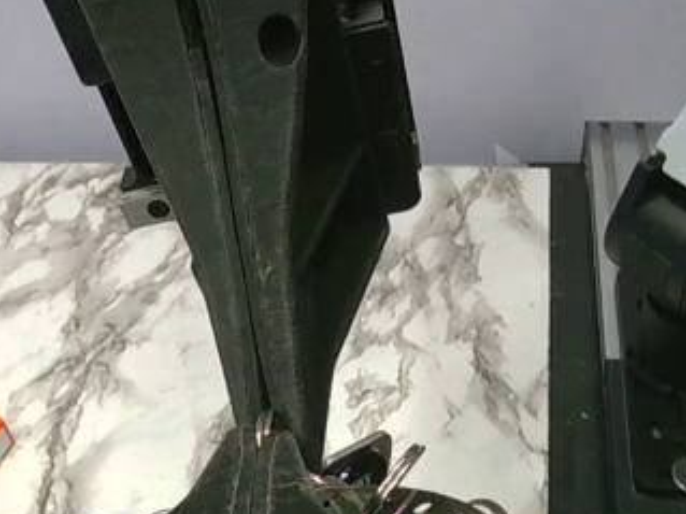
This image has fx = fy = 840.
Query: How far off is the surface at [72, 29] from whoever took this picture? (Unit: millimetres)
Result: roughly 180 mm
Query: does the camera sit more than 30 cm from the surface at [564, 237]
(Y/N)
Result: Y
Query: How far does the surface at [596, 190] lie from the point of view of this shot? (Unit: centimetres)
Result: roughly 72.2 cm
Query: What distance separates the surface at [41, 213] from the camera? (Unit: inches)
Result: roughly 30.3 in
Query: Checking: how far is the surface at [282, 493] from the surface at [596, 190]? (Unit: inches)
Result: roughly 25.8 in
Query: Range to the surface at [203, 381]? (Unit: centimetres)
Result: roughly 58.2 cm
